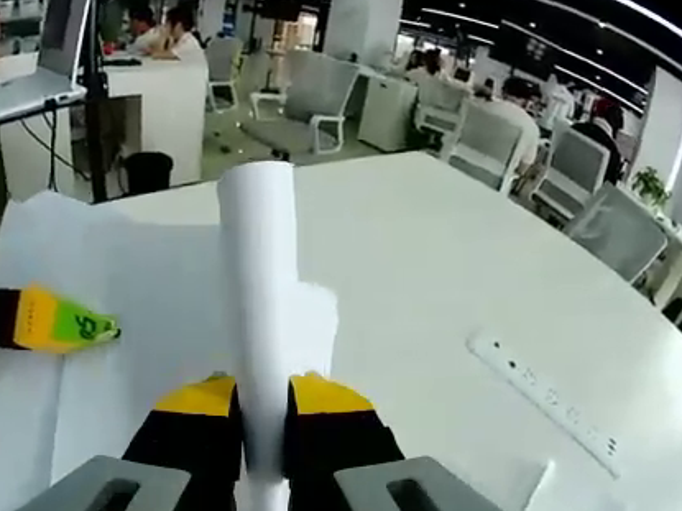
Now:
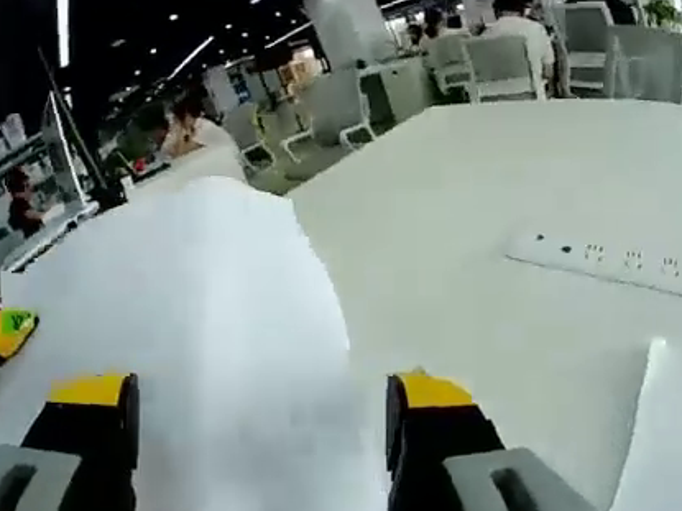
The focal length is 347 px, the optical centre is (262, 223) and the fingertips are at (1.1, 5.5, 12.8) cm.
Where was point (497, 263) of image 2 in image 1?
[457, 348]
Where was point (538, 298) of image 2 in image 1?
[484, 395]
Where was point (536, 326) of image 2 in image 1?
[478, 417]
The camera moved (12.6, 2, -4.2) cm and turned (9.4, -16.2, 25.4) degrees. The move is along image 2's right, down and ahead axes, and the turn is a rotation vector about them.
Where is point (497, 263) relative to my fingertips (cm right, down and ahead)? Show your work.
In image 1: (457, 348)
Lens distortion: too large to triangulate
Depth by eye ≈ 25.8 cm
Right of the camera ≈ 21.1 cm
Down from the camera ≈ 3.6 cm
Offset = (right, down, depth) - fingertips = (21.1, 3.6, 25.8) - (1.1, 5.5, 12.8) = (20.0, -1.9, 13.0) cm
Between the fingers? no
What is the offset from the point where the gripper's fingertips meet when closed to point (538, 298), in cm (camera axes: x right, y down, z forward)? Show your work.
In image 1: (484, 395)
Lens distortion: too large to triangulate
Depth by eye ≈ 20.0 cm
Right of the camera ≈ 21.3 cm
Down from the camera ≈ 5.7 cm
Offset = (right, down, depth) - fingertips = (21.3, 5.7, 20.0) - (1.1, 5.5, 12.8) = (20.2, 0.2, 7.2) cm
Between the fingers? no
